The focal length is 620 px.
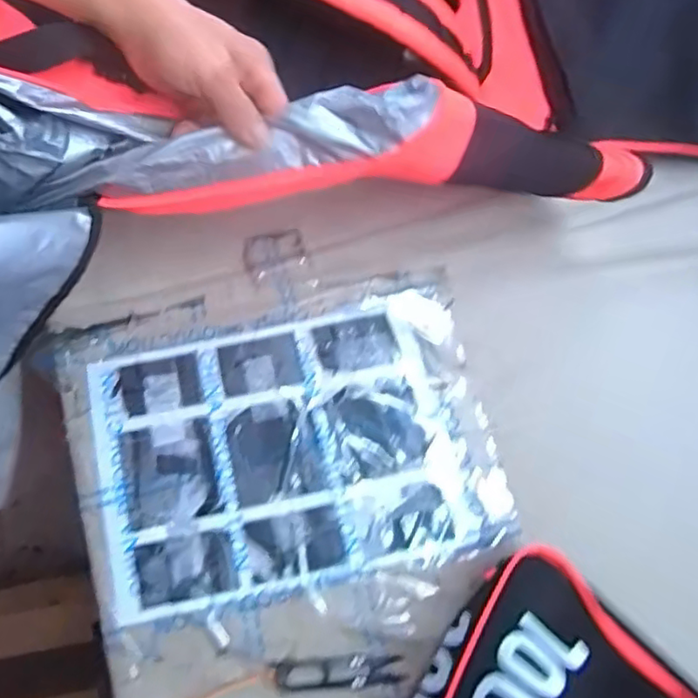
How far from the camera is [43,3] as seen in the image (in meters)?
0.362

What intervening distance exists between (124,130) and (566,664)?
0.465 m

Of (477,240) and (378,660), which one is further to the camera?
(477,240)

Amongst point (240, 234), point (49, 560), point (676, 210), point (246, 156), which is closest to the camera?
point (246, 156)

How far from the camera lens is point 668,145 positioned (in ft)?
2.019

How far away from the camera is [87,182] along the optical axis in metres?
0.417

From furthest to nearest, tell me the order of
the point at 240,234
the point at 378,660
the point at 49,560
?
the point at 49,560 → the point at 240,234 → the point at 378,660

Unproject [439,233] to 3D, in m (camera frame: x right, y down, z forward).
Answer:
(0.082, -0.113, 0.602)

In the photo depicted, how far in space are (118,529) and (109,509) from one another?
0.018 metres

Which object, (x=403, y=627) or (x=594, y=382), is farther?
(x=594, y=382)

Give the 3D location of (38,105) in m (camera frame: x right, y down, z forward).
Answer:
(-0.206, -0.161, 0.366)

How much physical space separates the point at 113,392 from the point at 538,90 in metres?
0.492

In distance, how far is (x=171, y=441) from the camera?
20.84 inches

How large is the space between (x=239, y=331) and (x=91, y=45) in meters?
0.274

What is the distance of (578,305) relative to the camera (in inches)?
24.36

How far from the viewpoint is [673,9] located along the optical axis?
686 millimetres

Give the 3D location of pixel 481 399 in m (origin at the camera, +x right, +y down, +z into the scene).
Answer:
(0.110, 0.039, 0.588)

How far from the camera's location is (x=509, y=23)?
0.624 m

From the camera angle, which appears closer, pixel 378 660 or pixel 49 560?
pixel 378 660

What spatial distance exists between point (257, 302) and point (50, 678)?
823 mm

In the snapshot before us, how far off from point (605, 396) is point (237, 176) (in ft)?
1.283

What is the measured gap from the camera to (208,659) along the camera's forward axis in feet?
1.643

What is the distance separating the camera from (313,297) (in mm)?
578
